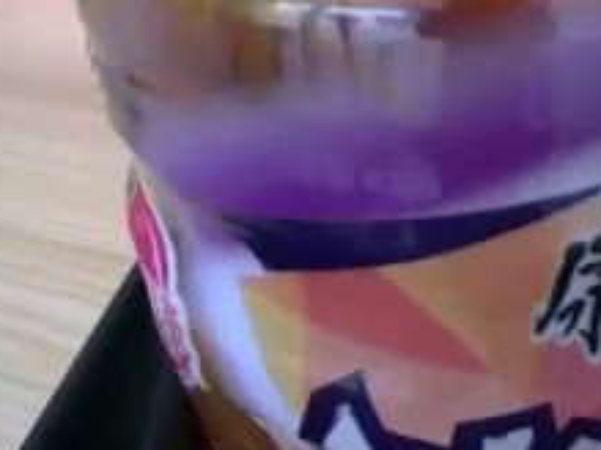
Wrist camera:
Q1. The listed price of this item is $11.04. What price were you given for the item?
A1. $11.04

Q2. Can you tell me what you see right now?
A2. I see a close-up of a clear container with a purple band and a colorful printed label, with a pale wood-like surface and something black beside it.

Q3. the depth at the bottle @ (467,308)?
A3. 0.066 meters

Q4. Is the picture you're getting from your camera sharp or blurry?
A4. It is rather blurry, with soft edges and little fine detail.

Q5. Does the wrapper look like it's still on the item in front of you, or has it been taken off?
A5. The wrapper is still on it.

